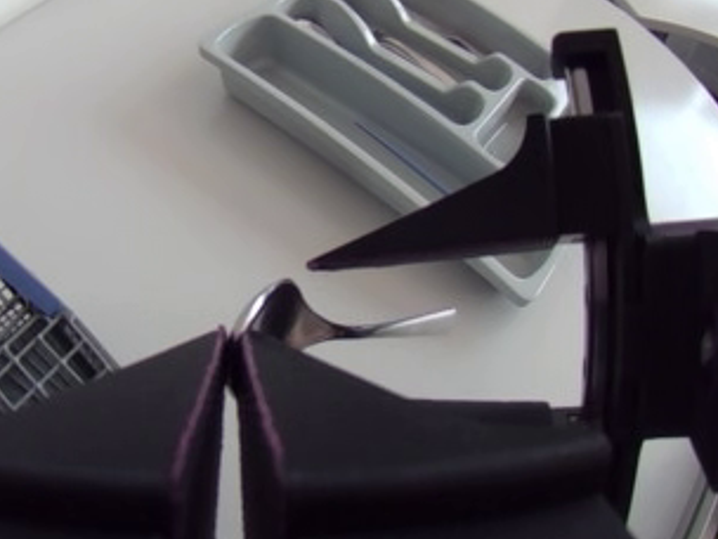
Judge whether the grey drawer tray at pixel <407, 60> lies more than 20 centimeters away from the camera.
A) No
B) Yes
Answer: B)
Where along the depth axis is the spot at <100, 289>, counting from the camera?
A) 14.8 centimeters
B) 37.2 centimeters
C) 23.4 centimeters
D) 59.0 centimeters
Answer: B)
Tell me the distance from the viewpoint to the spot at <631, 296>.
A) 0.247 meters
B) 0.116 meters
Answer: B)
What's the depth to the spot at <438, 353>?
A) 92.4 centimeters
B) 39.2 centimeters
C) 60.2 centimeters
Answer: B)
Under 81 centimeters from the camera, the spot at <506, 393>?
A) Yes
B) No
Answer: A)
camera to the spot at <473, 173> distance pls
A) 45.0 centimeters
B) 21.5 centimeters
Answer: A)
